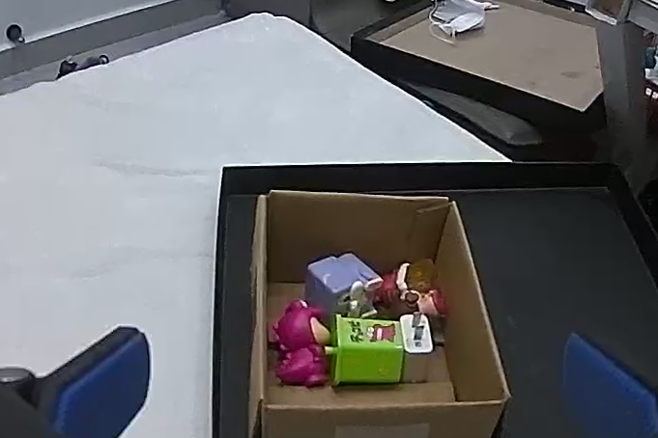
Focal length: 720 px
1. If a gripper is opened to exactly fit the shallow black tray at (569, 255) and then used on the green block toy, would the opening be too narrow or too wide?
(a) too wide
(b) too narrow
a
2. If a gripper is opened to exactly fit the shallow black tray at (569, 255) and then used on the green block toy, would the opening be too narrow or too wide?
(a) too narrow
(b) too wide
b
